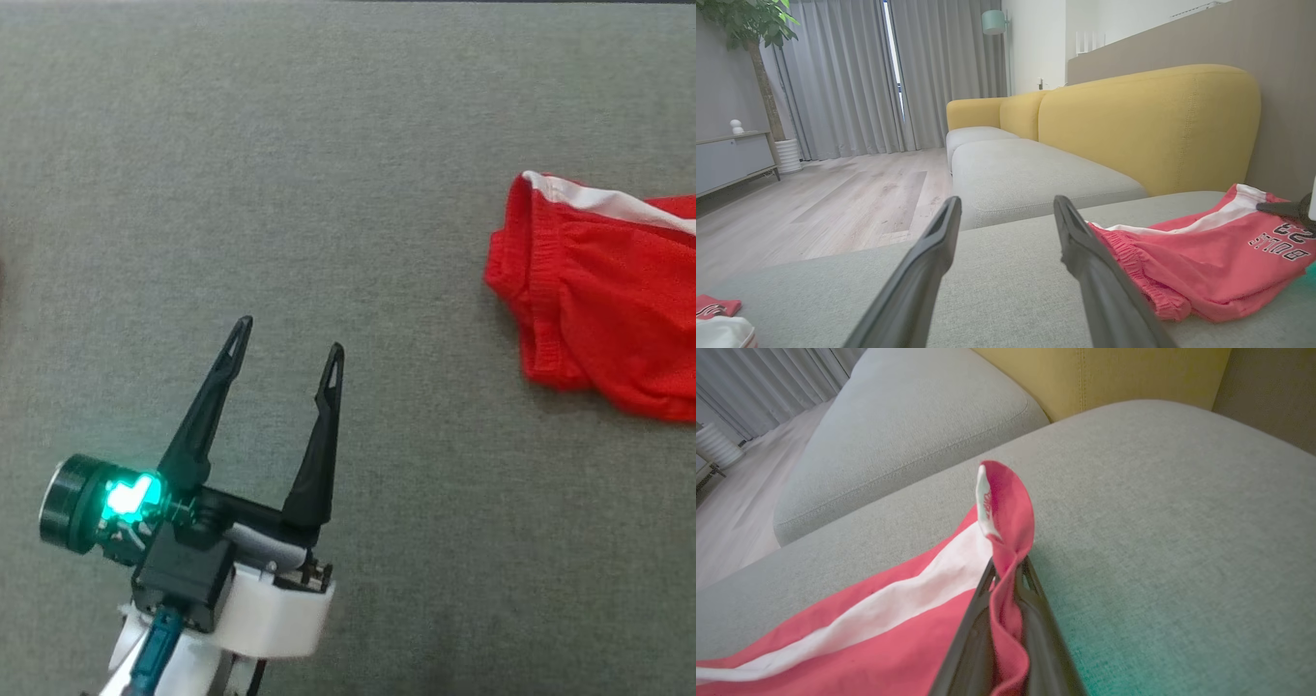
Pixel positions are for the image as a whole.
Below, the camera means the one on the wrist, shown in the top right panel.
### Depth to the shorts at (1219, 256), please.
0.9 feet.

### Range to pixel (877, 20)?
9.6 feet.

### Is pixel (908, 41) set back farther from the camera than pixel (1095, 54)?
Yes.

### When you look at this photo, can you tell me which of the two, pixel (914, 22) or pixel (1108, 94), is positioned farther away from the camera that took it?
Pixel (914, 22).

